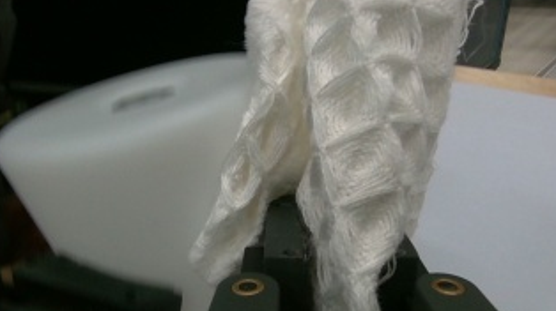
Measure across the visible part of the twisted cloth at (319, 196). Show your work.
True size: about 4.6 cm
Endpoints: (222, 181), (419, 212)
Apparent size = sqrt((419 - 222)^2 + (212 - 181)^2) = 199 px
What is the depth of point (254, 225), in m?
0.096
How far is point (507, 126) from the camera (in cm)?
32.8
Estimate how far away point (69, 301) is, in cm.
9.8
